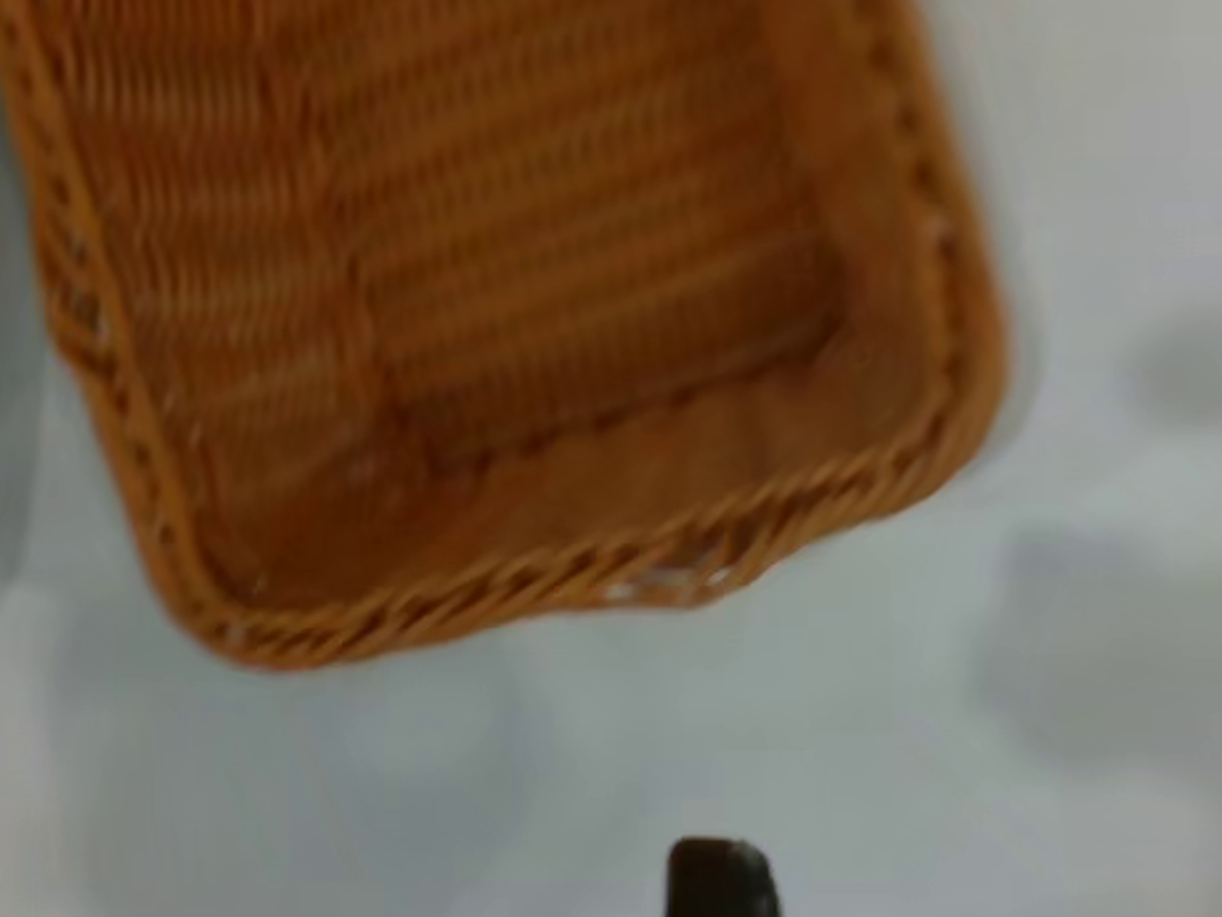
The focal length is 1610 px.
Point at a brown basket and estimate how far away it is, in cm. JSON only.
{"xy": [504, 213], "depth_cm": 43.6}
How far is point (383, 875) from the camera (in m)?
0.466
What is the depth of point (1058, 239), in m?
0.395
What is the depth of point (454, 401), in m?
0.444
